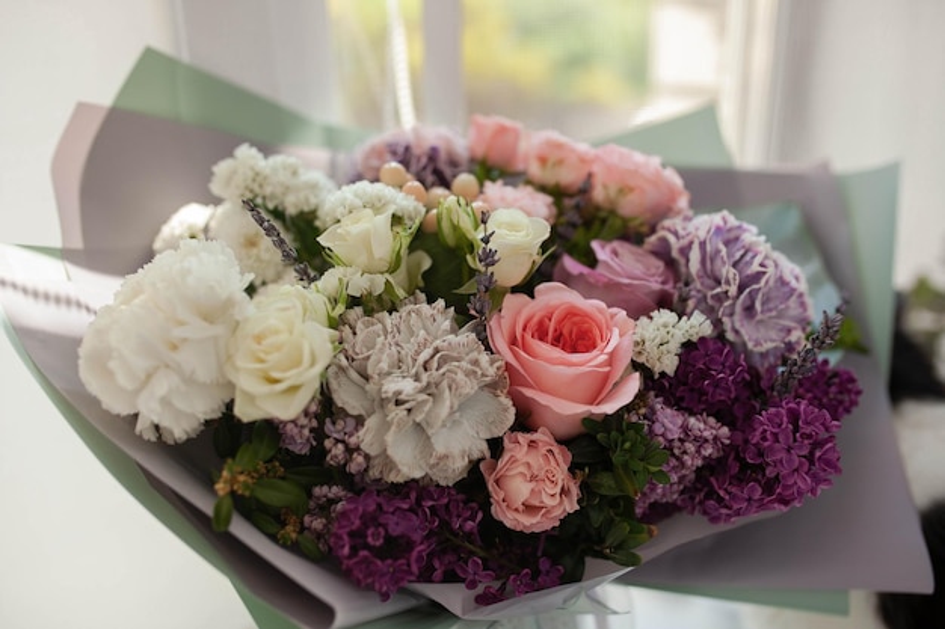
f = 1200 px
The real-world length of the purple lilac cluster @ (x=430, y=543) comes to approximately 9.8 cm.
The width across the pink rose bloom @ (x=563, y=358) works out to 6.7 cm.
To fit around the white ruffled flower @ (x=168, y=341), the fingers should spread 8.1 cm.
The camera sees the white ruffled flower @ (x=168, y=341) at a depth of 47.6 cm.
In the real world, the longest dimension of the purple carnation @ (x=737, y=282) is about 8.9 cm.
